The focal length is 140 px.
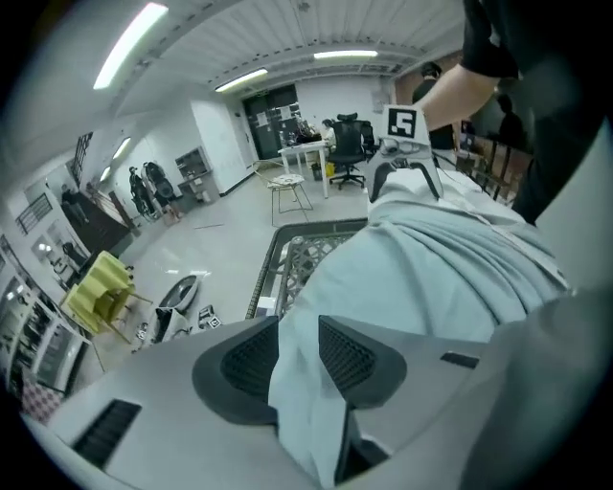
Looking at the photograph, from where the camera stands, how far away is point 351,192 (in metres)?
2.174

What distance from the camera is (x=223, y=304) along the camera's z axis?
38.96 inches

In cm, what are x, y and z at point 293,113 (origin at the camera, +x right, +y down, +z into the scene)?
(-31.3, -445.2, 385.2)

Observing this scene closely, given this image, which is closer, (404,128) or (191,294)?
(404,128)

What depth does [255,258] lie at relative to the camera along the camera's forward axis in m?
1.333

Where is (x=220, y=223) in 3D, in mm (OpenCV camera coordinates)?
(-1293, -344, 2086)

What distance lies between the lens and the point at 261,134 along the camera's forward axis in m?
4.407

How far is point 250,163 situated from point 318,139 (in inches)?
125.09

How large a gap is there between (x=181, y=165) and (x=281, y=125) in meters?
3.491

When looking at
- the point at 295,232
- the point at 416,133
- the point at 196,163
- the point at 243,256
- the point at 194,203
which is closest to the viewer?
the point at 416,133

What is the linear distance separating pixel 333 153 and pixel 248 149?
3.530 m

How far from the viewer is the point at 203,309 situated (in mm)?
859

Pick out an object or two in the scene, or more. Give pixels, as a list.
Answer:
- cloth (449, 277)

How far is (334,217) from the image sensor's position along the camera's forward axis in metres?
1.706

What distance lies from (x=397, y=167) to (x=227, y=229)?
2.080 metres

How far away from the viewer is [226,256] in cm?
144.6

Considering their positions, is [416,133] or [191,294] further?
[191,294]

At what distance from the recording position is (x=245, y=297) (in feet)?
3.349
